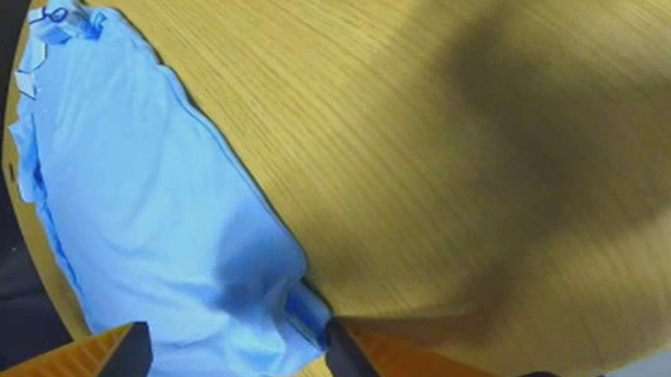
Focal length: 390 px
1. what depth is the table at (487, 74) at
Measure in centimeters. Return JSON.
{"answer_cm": 11.7}
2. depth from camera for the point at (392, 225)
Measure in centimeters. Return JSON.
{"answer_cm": 15.1}
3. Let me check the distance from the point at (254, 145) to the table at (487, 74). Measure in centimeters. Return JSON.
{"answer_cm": 11.6}
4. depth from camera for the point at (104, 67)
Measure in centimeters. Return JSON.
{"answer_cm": 26.0}
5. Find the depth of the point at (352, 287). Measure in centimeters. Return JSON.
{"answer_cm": 16.7}
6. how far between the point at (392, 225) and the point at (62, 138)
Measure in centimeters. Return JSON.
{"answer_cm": 38.3}
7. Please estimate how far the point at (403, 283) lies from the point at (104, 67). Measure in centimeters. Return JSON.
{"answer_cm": 28.9}
